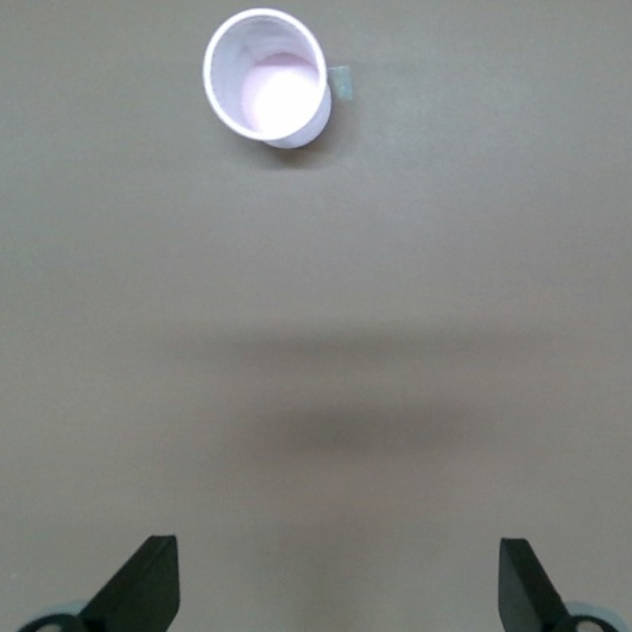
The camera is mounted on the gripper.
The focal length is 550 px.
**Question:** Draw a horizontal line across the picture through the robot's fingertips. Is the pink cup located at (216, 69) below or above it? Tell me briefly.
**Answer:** The pink cup located at (216, 69) appears above the robot's fingertips in the picture.

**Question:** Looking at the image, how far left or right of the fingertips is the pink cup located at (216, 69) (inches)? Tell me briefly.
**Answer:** My estimate is 4.4 inches to the left.

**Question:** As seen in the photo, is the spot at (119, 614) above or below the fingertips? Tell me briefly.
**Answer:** The spot at (119, 614) appears below the fingertips in the photo.

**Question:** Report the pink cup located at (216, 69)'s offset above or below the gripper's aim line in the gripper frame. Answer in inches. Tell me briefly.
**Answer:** The pink cup located at (216, 69) is 9.9 inches up.

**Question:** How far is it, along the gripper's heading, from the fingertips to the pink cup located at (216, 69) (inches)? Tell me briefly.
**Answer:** About 10.9 inches.

